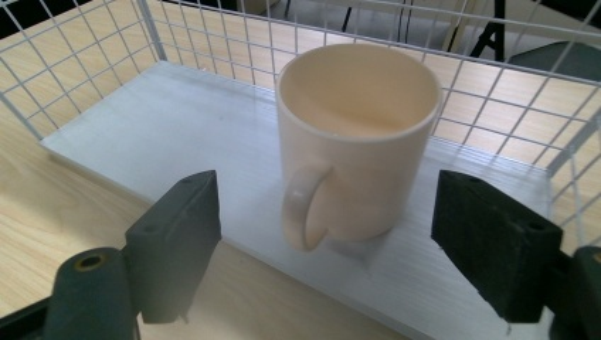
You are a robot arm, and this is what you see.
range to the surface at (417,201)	213 mm
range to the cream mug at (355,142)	126 mm
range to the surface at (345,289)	175 mm
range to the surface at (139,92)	316 mm
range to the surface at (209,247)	91 mm
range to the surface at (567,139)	259 mm
